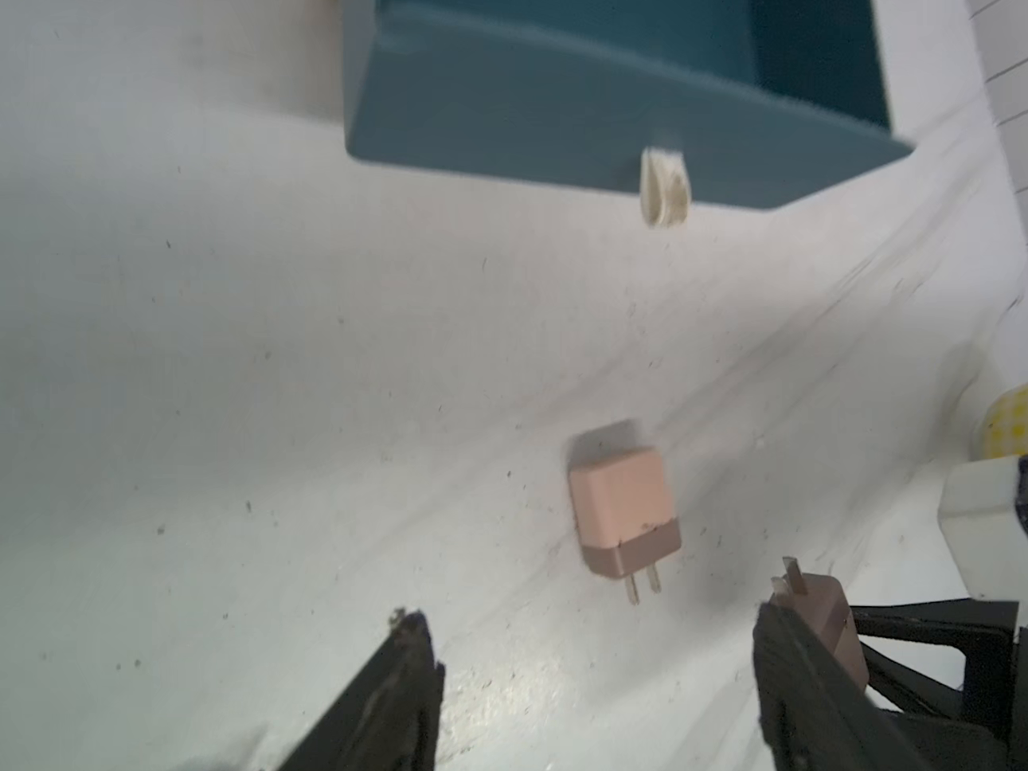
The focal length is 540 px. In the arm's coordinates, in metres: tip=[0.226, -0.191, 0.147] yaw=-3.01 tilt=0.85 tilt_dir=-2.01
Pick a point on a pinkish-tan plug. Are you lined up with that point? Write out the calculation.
Pinkish-tan plug: at (620, 495)
Going straight down, the gripper lands at: (395, 532)
Gap right in the picture ≈ 0.091 m
Gap up in the picture ≈ 0.011 m
Picture right, in the arm's axes = (cos(yaw), sin(yaw)) = (cos(-3.01), sin(-3.01)) = (-0.991, -0.131)
Picture up, in the arm's axes = (-sin(yaw), cos(yaw)) = (0.131, -0.991)
Move = gap right × picture right + gap up × picture up = 0.091 × (-0.991, -0.131) + 0.011 × (0.131, -0.991) = (-0.089, -0.023) m
New position = tip + move = (0.226, -0.191) + (-0.089, -0.023) = (0.137, -0.214) m
Distance to move = √((-0.089)² + (-0.023)²) = 0.092 m
Lined up (within 0.02 m)? 0.092 ≥ 0.02, so no
